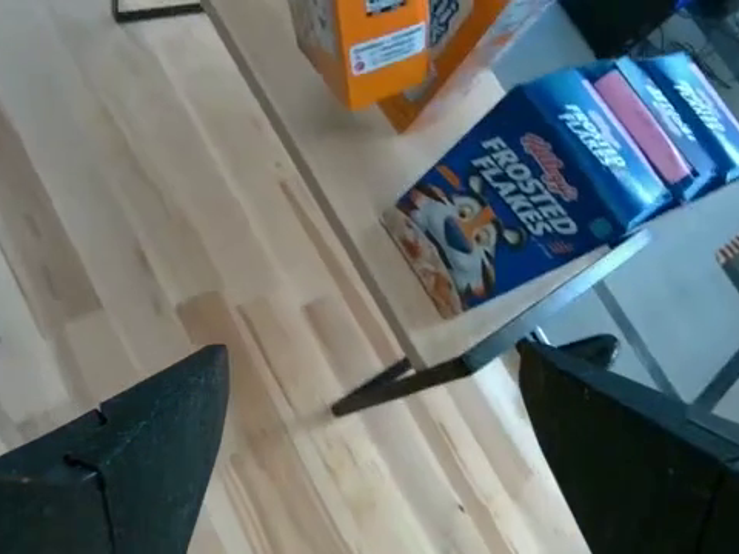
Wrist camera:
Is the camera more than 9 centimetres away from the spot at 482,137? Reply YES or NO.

YES

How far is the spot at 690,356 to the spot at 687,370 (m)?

~0.071 metres

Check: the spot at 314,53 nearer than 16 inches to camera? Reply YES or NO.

YES

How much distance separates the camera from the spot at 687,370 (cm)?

~196.3 centimetres

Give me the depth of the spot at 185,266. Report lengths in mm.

~387 millimetres

